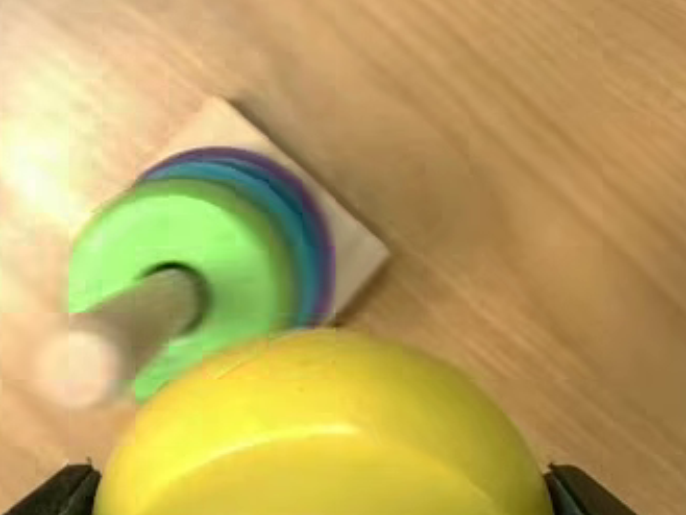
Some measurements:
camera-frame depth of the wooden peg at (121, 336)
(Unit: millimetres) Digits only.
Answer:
129
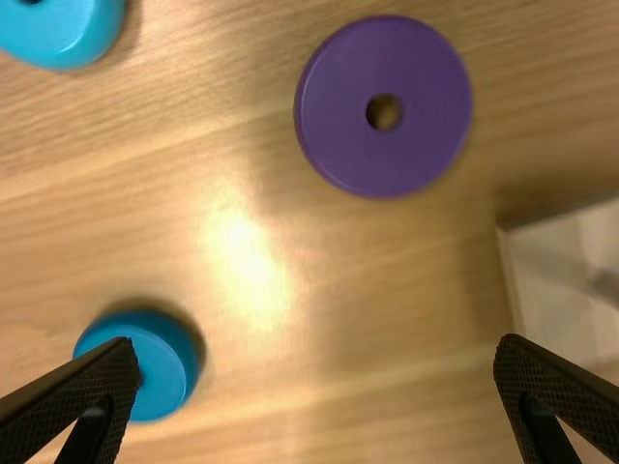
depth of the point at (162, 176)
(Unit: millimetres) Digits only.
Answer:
188
